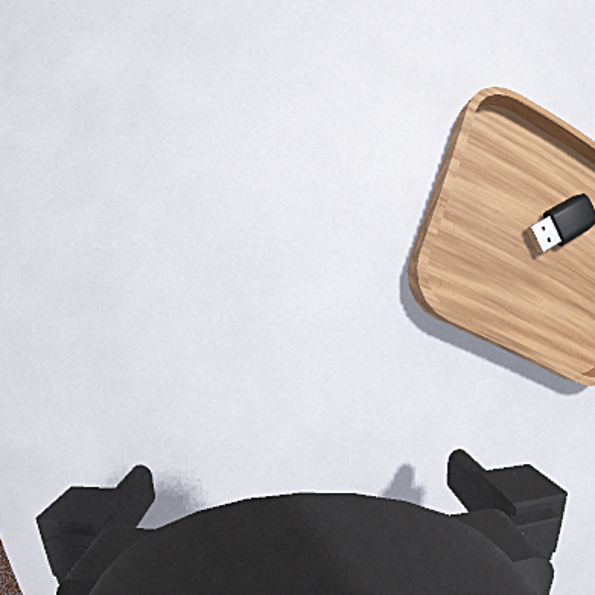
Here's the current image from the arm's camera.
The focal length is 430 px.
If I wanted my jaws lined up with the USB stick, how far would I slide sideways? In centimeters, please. 11.3 right
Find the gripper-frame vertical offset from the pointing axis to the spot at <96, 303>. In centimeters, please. 6.0 up
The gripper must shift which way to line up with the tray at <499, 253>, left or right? right
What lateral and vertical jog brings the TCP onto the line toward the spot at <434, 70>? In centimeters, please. 6.1 right, 16.6 up
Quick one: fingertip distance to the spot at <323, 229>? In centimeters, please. 9.6
